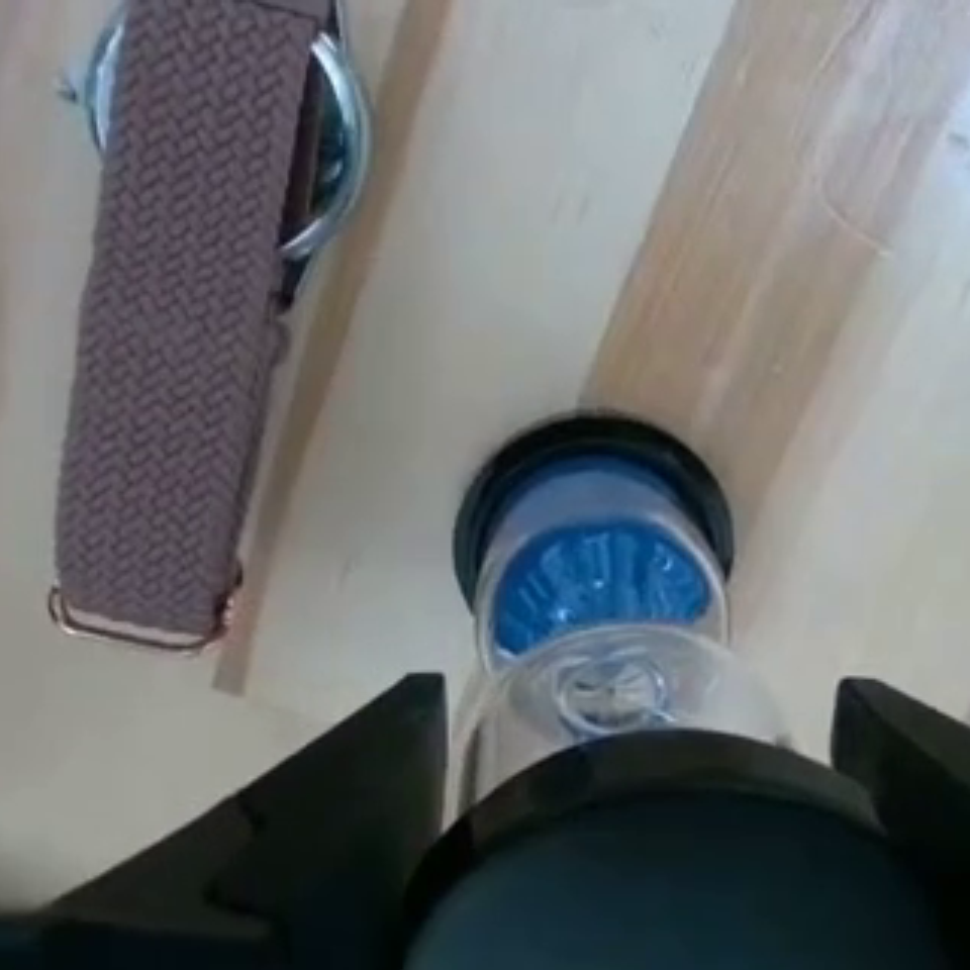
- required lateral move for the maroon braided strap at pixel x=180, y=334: left
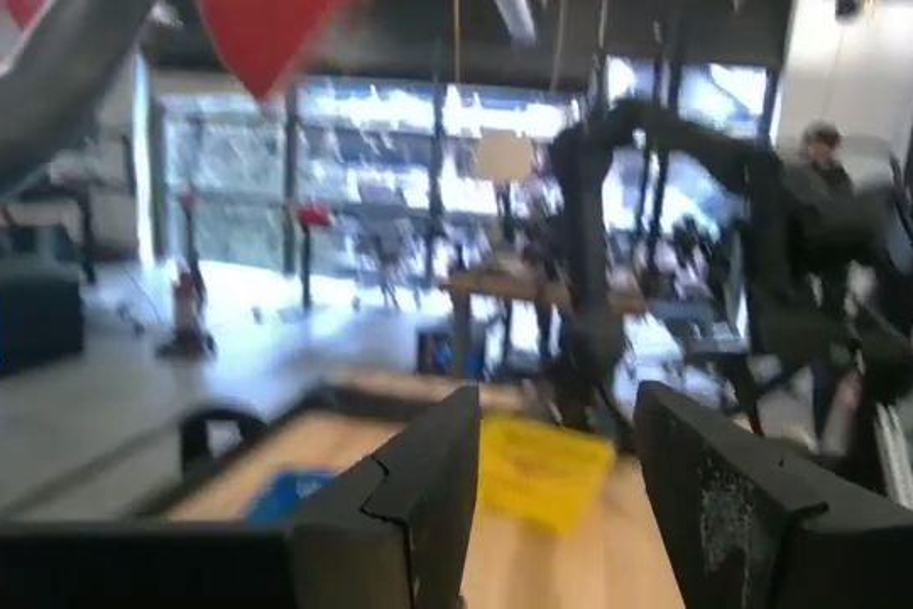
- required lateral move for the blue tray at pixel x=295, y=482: left
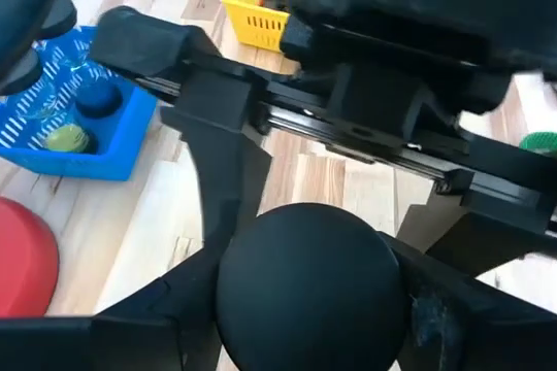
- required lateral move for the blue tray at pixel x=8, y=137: left
